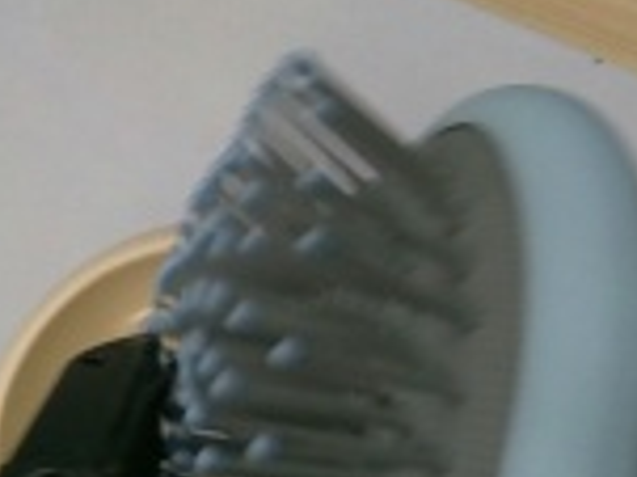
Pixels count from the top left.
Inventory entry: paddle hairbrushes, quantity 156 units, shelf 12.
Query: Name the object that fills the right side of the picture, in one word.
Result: Hairbrush
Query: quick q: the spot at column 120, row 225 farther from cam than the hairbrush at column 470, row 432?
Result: Yes
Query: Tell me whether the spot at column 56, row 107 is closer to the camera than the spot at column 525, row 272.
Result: No
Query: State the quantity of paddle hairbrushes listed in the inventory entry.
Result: 156 units
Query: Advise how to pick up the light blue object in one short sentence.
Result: Grip it by its handle or smooth backing rather than by the bristles.
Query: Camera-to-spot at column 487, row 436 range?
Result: 0.078 metres
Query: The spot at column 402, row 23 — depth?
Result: 0.348 metres
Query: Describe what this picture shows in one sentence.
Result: A blurry close-up shows a light blue hairbrush with blue-tipped bristles, in front of a cream round object on a pale surface, with a black gripper part at the lower left.
